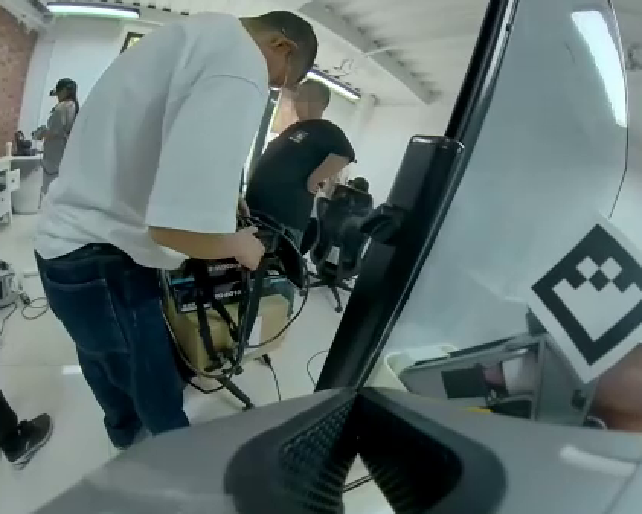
the surface at (398, 368) depth (from camera)	18.4 centimeters.
3D dist the surface at (356, 336) to the surface at (302, 465)	11.7 centimeters.
camera-to-surface at (395, 270) distance	14.9 centimeters.
the surface at (403, 409) ↔ the surface at (433, 200) distance	11.7 centimeters.
